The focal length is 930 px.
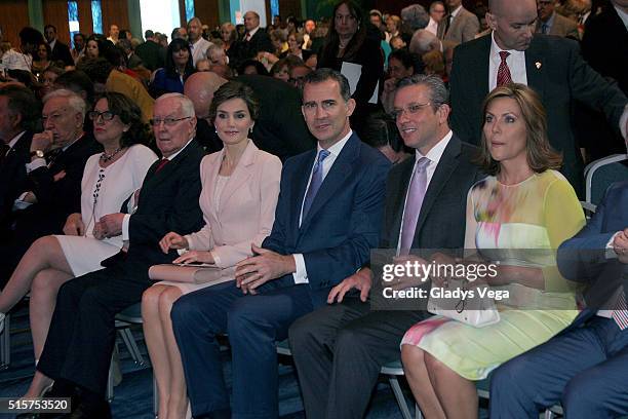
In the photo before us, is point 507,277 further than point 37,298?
No

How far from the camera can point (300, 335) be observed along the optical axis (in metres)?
3.39

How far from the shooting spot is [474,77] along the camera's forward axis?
166 inches

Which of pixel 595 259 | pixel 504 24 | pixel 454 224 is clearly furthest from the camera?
pixel 504 24

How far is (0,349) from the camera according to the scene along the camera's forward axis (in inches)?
206

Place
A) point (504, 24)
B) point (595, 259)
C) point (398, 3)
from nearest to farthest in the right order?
point (595, 259) < point (504, 24) < point (398, 3)

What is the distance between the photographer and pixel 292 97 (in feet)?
18.1

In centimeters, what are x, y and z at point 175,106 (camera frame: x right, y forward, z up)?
(-67, 449, 50)

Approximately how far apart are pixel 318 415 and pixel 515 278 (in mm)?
903

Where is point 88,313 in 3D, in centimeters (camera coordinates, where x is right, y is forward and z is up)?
(-102, 421, -47)

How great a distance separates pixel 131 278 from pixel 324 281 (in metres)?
1.11

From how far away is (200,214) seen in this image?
4391mm

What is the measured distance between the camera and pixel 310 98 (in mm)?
3871

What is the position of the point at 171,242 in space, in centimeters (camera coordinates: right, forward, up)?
(-64, 418, -15)

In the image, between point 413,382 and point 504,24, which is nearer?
point 413,382

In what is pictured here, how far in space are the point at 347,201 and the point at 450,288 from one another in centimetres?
77

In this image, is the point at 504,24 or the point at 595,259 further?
the point at 504,24

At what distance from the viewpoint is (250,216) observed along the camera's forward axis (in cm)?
414

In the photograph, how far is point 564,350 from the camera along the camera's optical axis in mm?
2818

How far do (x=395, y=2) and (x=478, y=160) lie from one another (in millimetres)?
20021

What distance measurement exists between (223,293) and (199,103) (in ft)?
6.25

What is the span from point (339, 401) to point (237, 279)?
2.43 feet

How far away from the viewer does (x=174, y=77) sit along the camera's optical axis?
9.89 m
